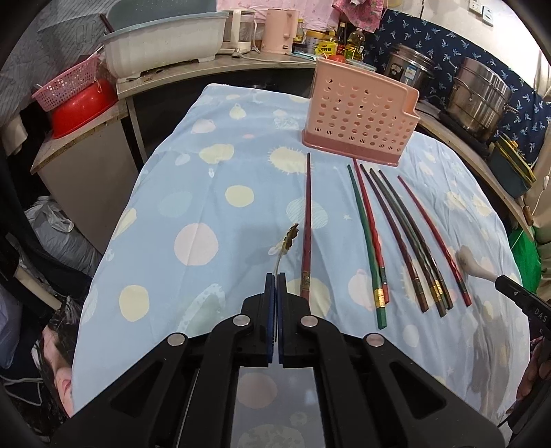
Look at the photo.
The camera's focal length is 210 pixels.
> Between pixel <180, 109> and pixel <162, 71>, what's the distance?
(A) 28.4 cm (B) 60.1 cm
(A)
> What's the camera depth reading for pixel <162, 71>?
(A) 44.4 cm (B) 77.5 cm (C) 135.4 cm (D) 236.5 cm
(A)
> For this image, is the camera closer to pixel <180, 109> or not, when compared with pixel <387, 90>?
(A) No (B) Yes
(A)
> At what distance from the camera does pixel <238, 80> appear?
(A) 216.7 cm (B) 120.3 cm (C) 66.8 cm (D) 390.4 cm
(C)
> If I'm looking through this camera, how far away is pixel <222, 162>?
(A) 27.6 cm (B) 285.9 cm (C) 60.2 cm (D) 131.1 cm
(A)
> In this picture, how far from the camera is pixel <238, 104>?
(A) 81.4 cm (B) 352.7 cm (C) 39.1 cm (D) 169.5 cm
(C)
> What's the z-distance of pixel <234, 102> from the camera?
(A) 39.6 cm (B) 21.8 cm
(A)
